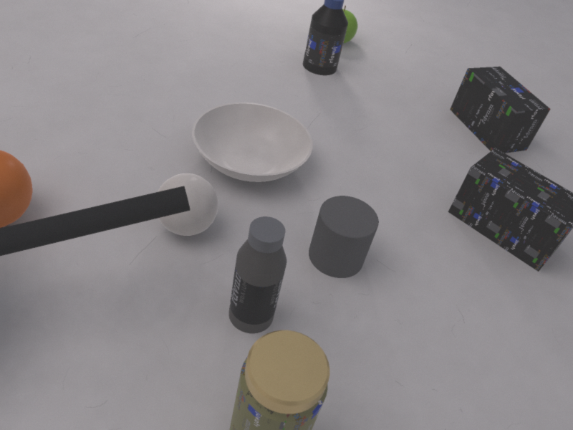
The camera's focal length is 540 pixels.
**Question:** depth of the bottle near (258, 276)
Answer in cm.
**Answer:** about 45.6 centimeters

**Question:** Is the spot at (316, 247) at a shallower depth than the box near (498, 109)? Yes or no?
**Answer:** yes

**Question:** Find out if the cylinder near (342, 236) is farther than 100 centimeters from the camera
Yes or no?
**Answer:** no

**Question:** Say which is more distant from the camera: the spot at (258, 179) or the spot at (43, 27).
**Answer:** the spot at (43, 27)

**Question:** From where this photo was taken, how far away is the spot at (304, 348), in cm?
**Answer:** about 37.3 centimeters

